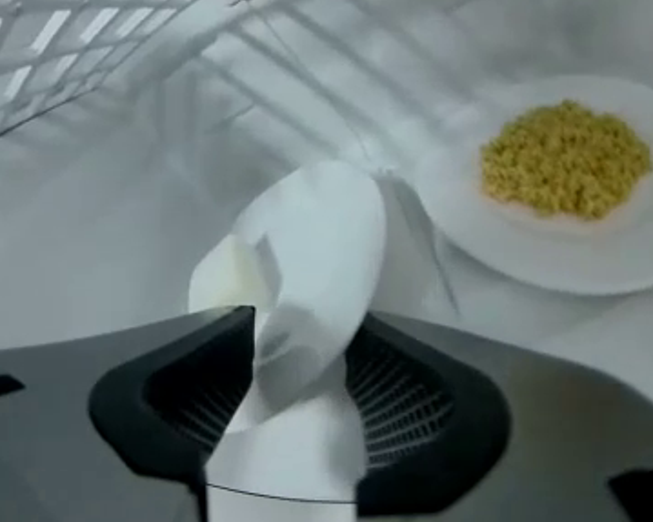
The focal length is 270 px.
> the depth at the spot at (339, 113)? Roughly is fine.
Its depth is about 0.18 metres.
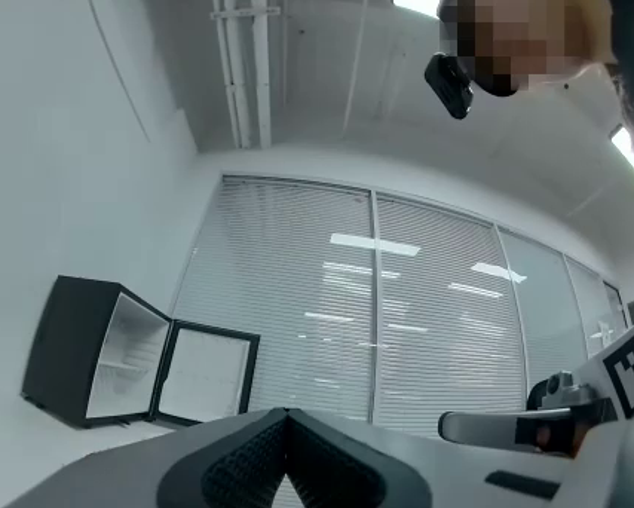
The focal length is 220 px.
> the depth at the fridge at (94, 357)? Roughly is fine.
Its depth is about 0.42 metres.
